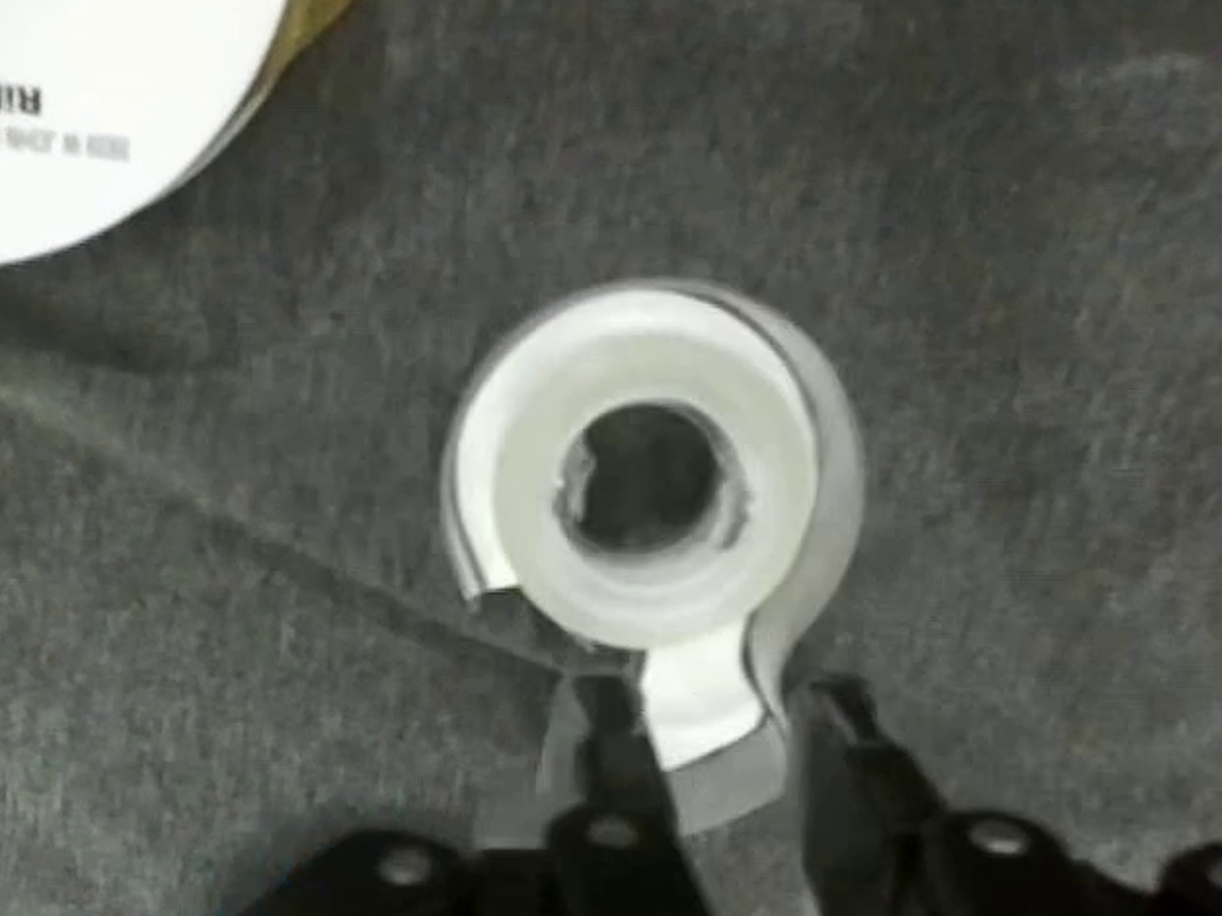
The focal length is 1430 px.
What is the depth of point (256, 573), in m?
0.23
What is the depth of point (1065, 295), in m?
0.21
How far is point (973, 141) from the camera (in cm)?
20.4
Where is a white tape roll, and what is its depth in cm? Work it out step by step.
Pixel: (673, 595)
Edge pixels: (570, 636), (839, 379)
Span in pixels = sqrt((839 - 570)^2 + (636 - 379)^2) = 372 px
Real span ≈ 5.5 cm
Depth = focal length * real span / span in pixels = 1430 * 5.5 / 372 = 21.1 cm
